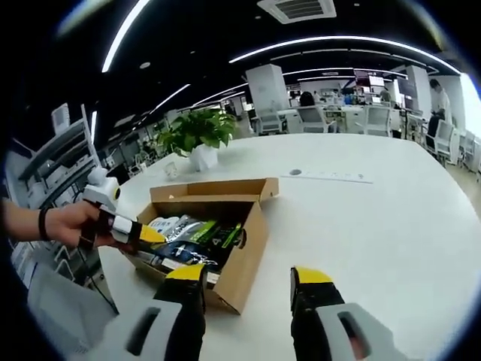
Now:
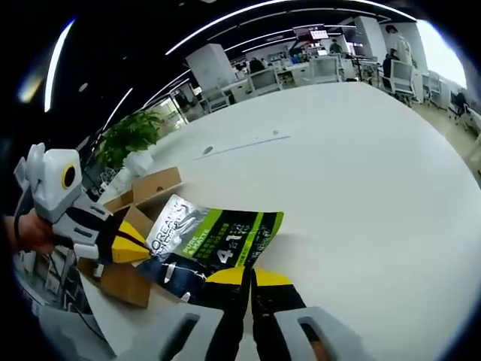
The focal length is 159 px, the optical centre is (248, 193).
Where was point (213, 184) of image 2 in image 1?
[313, 206]
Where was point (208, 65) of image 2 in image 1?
[265, 84]
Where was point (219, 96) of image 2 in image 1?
[273, 119]
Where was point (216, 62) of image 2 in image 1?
[272, 84]
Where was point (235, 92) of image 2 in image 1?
[289, 119]
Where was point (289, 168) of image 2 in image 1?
[378, 209]
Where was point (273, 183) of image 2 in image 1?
[369, 218]
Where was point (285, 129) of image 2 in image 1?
[366, 175]
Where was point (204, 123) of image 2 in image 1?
[273, 143]
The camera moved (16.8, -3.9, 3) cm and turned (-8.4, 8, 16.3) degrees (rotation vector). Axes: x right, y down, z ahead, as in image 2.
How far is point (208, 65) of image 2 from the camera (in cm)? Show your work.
Match in image 1: (265, 84)
Lens distortion: too large to triangulate
Depth ≈ 382.1 cm
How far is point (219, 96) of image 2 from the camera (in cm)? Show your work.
Match in image 1: (273, 119)
Lens distortion: too large to triangulate
Depth ≈ 275.5 cm
